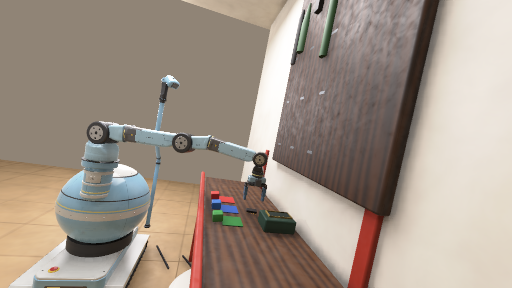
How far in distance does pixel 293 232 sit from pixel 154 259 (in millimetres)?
1331

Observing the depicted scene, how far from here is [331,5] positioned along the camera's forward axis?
103.1 centimetres

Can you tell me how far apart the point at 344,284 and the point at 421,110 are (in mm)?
625

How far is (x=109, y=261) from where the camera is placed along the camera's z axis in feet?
4.239

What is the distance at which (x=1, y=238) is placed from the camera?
5.226ft

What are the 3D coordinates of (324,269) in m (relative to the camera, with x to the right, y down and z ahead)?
(0.255, 0.467, 0.769)

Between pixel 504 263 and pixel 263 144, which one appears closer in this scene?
pixel 504 263

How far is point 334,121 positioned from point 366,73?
0.714 ft

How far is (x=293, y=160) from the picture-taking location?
1.196 metres

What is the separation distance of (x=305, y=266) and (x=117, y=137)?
1167 millimetres

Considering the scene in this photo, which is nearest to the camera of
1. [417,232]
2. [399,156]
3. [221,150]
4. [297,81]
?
[417,232]

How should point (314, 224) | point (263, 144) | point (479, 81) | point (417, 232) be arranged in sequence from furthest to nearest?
point (263, 144) > point (314, 224) > point (417, 232) > point (479, 81)

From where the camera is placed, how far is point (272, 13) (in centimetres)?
235.2

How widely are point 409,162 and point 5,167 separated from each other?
471.9cm

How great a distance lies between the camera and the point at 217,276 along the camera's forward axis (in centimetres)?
62.5

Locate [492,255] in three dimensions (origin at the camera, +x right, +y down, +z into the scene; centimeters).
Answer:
(45.0, 21.2, 39.3)

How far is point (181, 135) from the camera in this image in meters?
1.139

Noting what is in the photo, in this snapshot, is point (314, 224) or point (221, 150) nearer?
point (314, 224)

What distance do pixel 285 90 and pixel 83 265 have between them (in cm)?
176.5

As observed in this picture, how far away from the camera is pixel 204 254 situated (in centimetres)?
72.1

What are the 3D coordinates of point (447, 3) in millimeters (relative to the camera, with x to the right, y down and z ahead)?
(516, -379, 556)

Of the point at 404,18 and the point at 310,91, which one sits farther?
the point at 310,91

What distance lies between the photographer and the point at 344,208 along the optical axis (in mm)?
793
